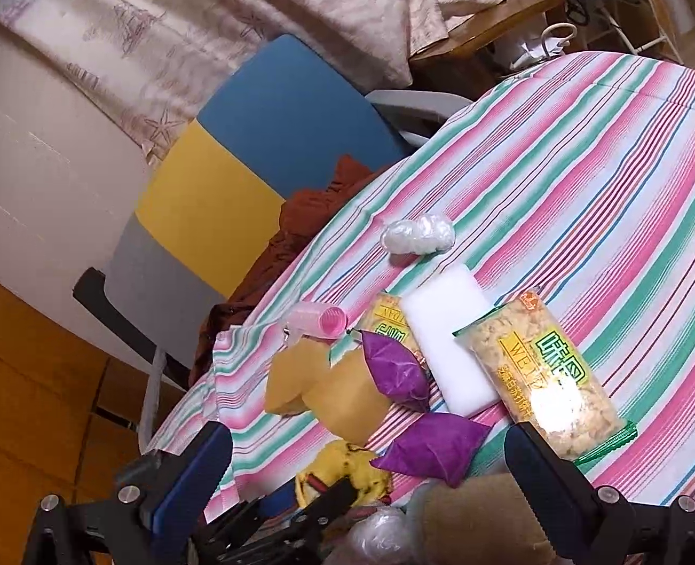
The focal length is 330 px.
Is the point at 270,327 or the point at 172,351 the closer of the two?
the point at 270,327

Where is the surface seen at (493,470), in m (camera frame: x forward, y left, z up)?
(0.155, -0.085, -0.108)

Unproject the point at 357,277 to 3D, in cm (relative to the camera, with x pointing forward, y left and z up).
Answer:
(36.7, -1.2, 0.5)

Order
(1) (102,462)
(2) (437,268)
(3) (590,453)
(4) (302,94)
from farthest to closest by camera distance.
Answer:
(1) (102,462) > (4) (302,94) > (2) (437,268) > (3) (590,453)

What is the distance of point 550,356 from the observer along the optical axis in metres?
0.144

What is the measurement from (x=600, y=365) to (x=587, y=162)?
0.196 meters

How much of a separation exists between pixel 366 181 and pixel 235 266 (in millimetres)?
651

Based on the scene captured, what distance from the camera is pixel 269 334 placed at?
16.79 inches

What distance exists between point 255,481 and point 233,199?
0.813m

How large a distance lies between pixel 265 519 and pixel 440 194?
1.190 ft

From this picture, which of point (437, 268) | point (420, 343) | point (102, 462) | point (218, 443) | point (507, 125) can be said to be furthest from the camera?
point (102, 462)

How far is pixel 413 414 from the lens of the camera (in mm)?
222

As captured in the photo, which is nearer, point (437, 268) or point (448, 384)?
point (448, 384)

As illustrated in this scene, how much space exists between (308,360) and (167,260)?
2.931 ft

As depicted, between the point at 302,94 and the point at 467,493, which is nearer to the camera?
the point at 467,493

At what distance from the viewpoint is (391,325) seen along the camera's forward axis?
26.4 cm

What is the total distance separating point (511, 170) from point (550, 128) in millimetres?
80

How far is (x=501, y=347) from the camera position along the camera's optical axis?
16.3 centimetres

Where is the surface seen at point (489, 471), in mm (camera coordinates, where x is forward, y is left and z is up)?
(157, -83, -109)

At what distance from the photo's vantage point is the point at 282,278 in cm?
49.4

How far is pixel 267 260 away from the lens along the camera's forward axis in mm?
919

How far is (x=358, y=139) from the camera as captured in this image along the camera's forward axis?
34.81 inches

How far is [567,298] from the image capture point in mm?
186
